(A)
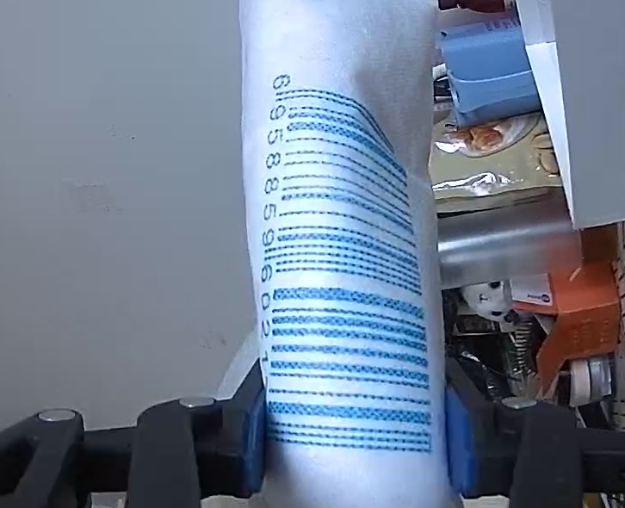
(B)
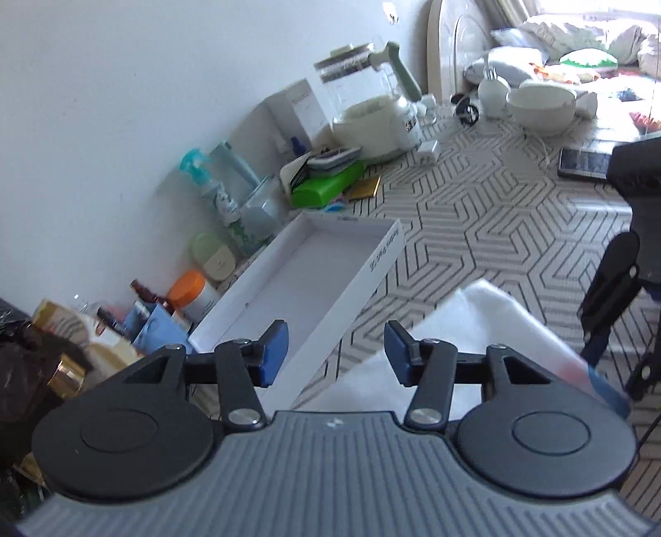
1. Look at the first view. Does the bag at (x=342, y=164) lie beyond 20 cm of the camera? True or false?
False.
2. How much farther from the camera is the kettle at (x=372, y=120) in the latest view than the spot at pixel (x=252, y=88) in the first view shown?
42.0 cm.
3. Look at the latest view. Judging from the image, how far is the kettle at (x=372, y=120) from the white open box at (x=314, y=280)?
33.3 cm.
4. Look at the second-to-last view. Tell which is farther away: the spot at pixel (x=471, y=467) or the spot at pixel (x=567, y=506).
The spot at pixel (x=471, y=467).
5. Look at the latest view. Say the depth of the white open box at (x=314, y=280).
43.3 cm.
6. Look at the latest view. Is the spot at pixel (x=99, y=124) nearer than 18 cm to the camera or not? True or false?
False.
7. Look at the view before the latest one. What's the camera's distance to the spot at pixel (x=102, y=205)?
84.9 cm.
